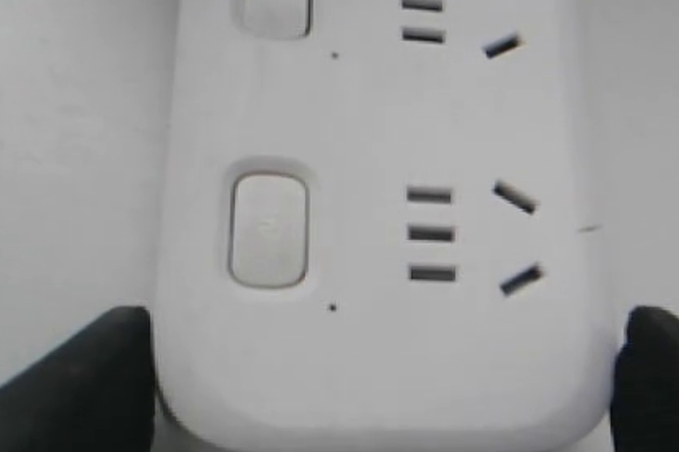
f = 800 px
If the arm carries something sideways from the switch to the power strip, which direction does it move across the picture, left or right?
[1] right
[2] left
1
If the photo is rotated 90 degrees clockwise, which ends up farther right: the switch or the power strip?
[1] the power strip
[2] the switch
2
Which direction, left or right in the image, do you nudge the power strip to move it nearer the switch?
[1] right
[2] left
2
